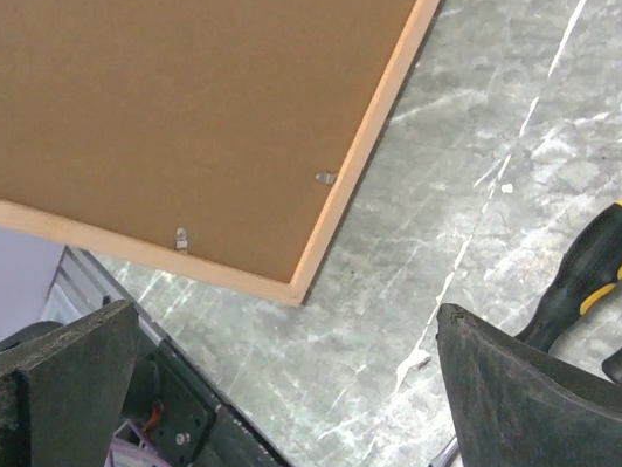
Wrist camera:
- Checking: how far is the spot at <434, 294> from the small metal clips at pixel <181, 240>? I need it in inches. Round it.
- 7 inches
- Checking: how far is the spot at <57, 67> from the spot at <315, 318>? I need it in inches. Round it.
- 10 inches
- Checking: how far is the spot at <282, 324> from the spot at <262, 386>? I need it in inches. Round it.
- 2 inches
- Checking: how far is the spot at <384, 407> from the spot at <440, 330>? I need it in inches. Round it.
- 9 inches
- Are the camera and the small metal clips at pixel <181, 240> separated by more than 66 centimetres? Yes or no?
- no
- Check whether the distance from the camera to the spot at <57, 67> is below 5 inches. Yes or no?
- no
